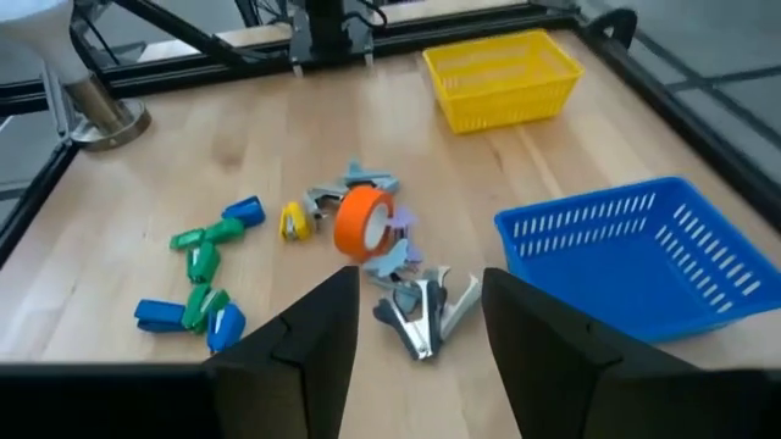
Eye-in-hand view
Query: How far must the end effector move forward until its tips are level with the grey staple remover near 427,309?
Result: 0.149 m.
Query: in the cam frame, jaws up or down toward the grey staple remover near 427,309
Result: Down.
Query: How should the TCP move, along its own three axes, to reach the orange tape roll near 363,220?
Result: 0.032 m to the left, 0.056 m down, 0.198 m forward.
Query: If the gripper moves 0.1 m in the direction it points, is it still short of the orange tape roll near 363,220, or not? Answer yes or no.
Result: Yes.
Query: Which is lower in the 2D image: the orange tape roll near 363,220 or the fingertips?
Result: The fingertips.
